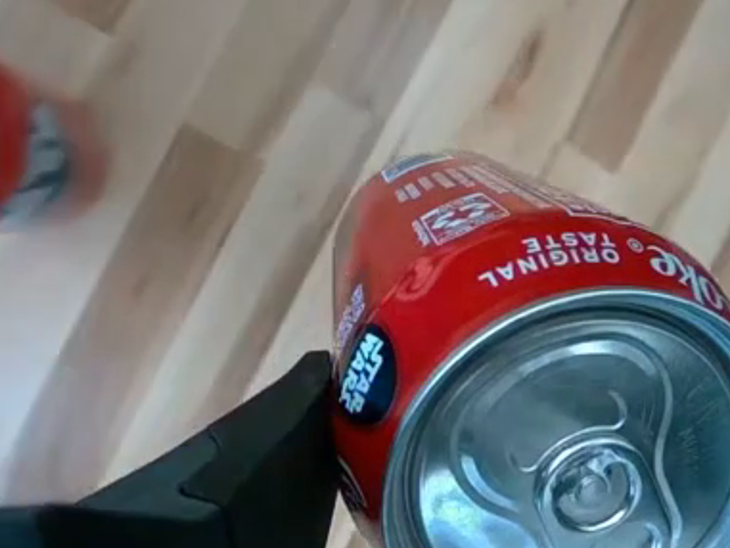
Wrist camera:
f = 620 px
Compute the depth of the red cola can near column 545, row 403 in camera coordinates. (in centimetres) 7.4 centimetres
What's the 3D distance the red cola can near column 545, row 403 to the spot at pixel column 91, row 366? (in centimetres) 30.0 centimetres
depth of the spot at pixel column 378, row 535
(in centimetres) 8.0 centimetres
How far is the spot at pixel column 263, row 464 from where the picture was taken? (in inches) 2.8 inches
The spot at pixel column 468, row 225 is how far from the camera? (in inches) 3.4 inches
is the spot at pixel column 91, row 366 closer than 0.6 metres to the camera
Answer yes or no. Yes
